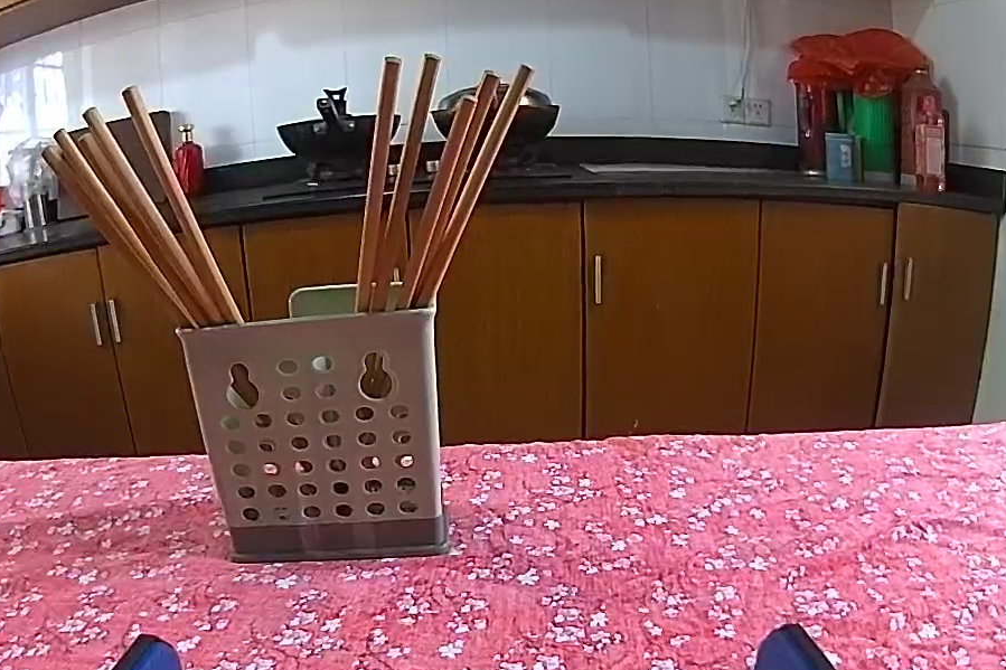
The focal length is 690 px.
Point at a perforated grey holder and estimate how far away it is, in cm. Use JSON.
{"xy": [326, 465], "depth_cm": 37.1}
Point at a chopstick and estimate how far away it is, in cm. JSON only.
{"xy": [207, 269], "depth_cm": 31.7}
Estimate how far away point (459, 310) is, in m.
1.541
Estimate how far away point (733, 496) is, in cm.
43.8
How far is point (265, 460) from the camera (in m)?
0.367
